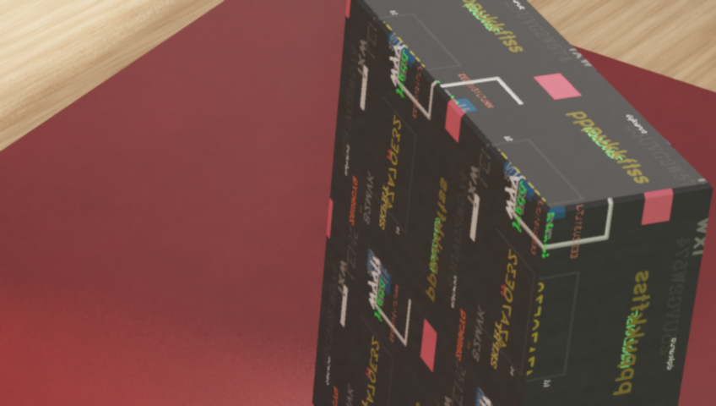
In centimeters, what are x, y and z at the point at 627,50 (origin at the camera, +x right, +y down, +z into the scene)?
(8.7, -4.9, 97.0)

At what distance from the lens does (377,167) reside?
618 millimetres

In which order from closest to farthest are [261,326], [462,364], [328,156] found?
[462,364]
[261,326]
[328,156]

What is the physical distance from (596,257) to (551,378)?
27mm

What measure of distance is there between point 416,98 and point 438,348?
5.0cm

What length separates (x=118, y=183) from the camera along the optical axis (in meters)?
0.869

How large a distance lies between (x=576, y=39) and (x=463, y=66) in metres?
0.385

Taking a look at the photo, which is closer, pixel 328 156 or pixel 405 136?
pixel 405 136

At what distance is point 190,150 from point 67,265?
0.074 m

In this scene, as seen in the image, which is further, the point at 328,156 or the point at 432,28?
the point at 328,156

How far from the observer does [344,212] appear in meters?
0.638

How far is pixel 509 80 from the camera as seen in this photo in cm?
58.9

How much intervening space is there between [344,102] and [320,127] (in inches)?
10.93

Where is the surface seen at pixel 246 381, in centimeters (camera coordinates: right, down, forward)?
(-2.9, 4.7, 78.7)

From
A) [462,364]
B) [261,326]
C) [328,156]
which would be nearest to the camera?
[462,364]

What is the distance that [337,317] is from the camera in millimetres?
650

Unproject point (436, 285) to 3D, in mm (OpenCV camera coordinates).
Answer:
(16, 16, 599)

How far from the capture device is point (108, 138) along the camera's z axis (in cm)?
89.1

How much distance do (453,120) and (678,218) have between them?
0.049 meters

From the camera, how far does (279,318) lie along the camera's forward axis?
814 mm

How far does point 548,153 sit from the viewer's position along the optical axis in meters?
0.566

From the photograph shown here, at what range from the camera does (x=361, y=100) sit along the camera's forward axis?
0.621m

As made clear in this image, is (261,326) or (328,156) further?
(328,156)
